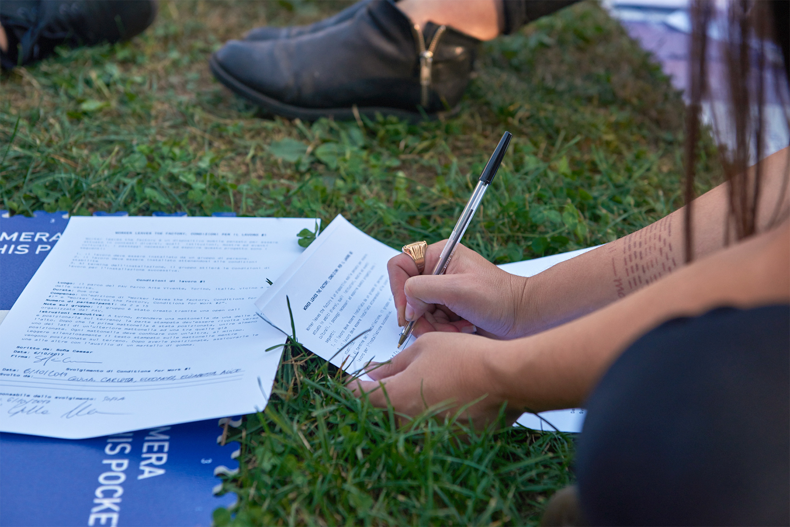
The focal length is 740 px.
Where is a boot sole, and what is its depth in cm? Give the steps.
Position in the image: (308, 111)
Opposite edges: (211, 71), (446, 114)
Apparent size = √((446 − 211)² + (114 − 71)²) = 239 px
True size ≈ 22.3 cm
Depth = focal length × true size / apparent size = 740 × 22.3 / 239 = 69.0 cm
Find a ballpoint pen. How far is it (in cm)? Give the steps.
Position in the image: (465, 217)
Opposite edges: (399, 346), (509, 133)
Apparent size = √((509 − 399)² + (346 − 133)²) = 240 px
True size ≈ 14.7 cm
Depth = focal length × true size / apparent size = 740 × 14.7 / 240 = 45.3 cm
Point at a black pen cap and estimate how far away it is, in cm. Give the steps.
Position in the image: (495, 159)
Opposite edges: (484, 183), (509, 132)
Apparent size = √((509 − 484)² + (183 − 132)²) = 57 px
True size ≈ 3.5 cm
Depth = focal length × true size / apparent size = 740 × 3.5 / 57 = 45.4 cm
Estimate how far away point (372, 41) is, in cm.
66.6
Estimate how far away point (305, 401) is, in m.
0.426
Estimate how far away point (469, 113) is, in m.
0.734
